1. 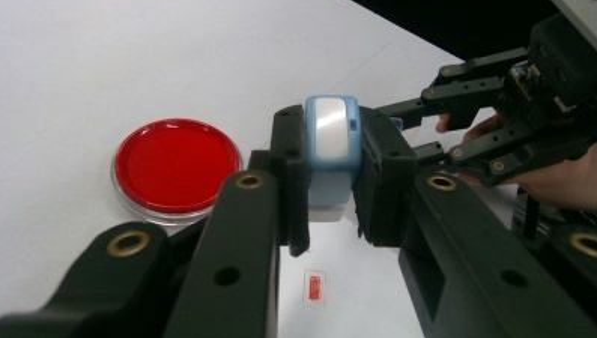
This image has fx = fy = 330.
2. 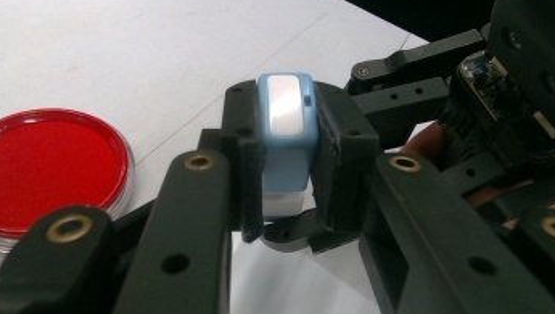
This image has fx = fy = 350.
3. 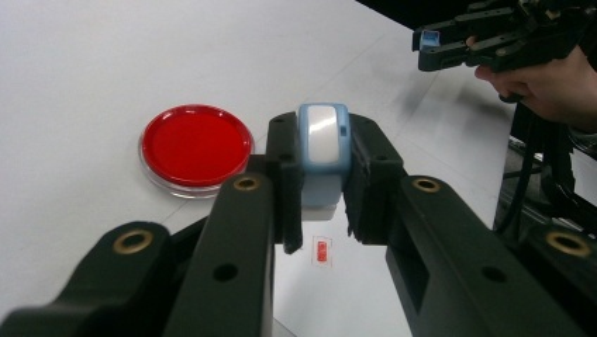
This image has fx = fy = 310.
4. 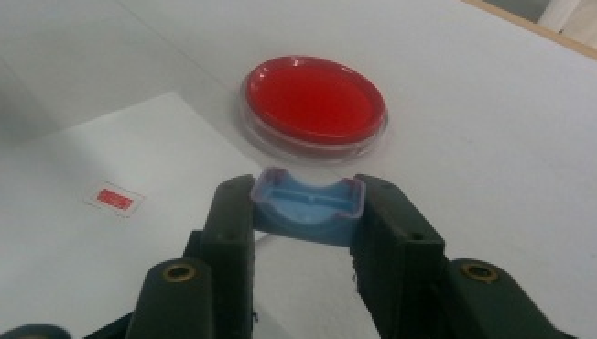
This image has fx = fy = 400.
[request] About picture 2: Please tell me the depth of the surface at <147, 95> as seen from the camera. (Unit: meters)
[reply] around 0.23 m
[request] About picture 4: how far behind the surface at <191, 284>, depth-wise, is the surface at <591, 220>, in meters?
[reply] around 0.15 m
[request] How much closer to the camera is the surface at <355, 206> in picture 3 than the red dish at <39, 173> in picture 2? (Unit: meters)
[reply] 0.07 m
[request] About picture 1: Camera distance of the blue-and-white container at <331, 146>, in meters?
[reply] around 0.10 m
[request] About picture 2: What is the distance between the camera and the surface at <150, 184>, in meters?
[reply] around 0.19 m
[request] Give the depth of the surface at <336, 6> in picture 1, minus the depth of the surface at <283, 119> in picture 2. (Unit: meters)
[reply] 0.35 m
